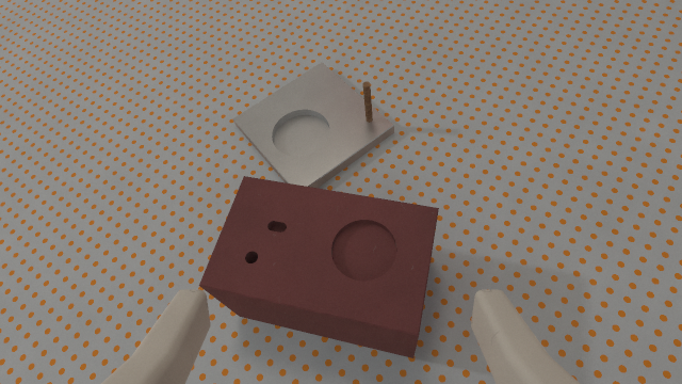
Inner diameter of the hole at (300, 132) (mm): 38
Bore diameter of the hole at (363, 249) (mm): 28
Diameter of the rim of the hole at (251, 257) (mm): 6
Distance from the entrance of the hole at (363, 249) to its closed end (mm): 4
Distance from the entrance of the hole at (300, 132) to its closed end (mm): 6
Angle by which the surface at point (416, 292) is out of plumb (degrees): 90
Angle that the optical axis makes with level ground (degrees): 60
